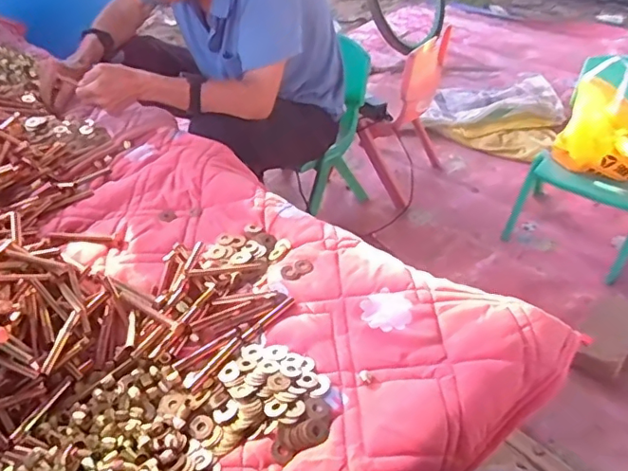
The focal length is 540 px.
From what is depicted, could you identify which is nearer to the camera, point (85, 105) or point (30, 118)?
point (30, 118)

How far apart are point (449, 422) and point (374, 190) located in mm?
1427

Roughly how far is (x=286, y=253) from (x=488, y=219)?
1180 mm

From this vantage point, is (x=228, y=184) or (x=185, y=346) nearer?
(x=185, y=346)

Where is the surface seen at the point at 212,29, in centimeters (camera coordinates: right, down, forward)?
(-22.3, -45.0, 118.0)

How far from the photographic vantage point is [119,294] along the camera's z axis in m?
0.67

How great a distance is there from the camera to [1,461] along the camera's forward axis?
494 mm

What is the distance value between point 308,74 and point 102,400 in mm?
932

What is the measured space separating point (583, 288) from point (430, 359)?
110.0cm

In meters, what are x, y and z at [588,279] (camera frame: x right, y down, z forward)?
(0.763, 0.121, 1.533)

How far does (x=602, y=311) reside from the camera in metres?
1.44

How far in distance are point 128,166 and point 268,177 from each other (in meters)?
1.02

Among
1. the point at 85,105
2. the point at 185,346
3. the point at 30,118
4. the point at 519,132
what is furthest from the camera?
the point at 519,132

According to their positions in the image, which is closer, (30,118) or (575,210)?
(30,118)

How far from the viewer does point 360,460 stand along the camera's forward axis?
1.705 ft

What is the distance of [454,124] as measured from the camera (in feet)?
7.28

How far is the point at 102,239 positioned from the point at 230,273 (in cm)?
20.4

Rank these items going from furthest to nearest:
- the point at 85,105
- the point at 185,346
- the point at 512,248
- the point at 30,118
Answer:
the point at 512,248 > the point at 85,105 > the point at 30,118 > the point at 185,346

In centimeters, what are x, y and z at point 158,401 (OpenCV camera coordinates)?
(-16.9, 18.1, 58.6)

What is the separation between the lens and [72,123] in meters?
1.01

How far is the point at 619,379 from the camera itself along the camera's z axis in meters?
1.25

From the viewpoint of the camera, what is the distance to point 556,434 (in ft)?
3.73

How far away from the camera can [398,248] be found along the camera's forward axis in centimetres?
168.4
